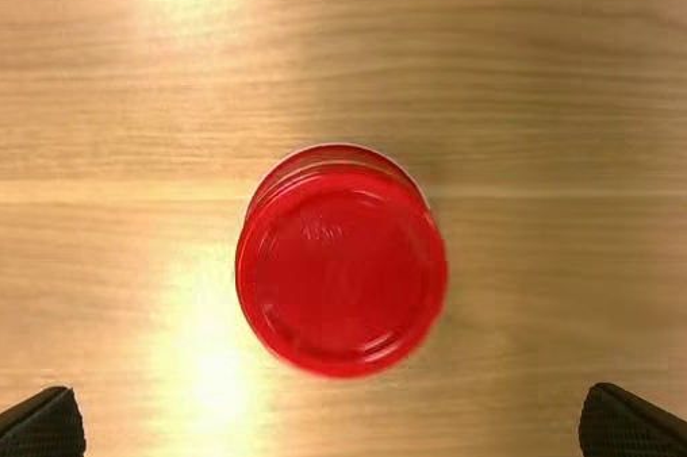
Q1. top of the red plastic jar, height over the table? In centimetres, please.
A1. Approximately 11.2 cm.

